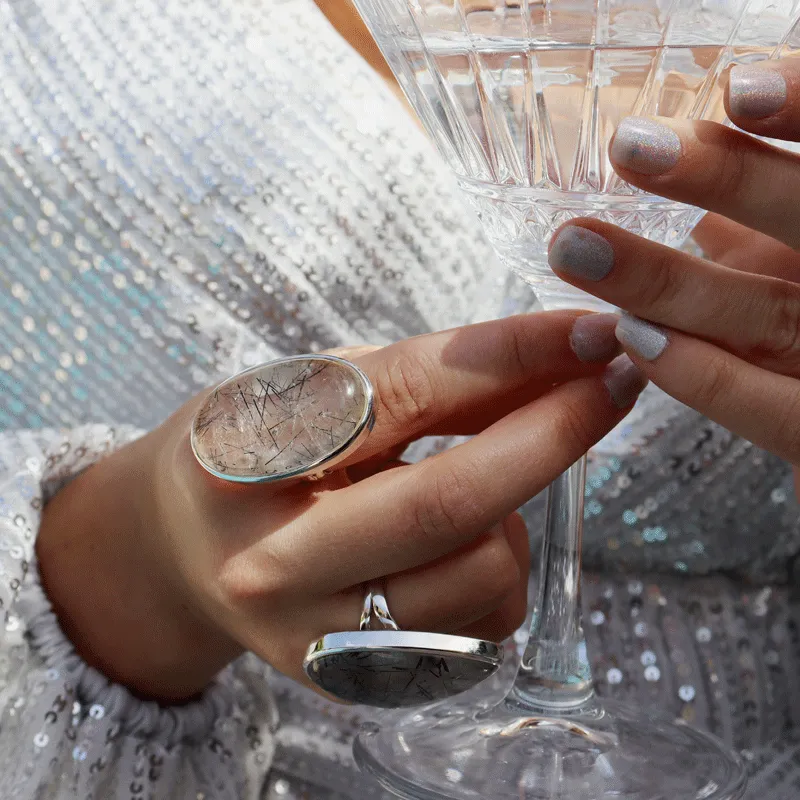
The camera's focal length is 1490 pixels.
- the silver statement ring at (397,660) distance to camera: 30.4 cm
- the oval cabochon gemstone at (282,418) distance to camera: 30.3 cm
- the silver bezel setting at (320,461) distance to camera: 29.4 cm
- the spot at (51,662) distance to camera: 37.4 cm
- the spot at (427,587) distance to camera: 31.7 cm
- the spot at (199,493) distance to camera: 32.2 cm
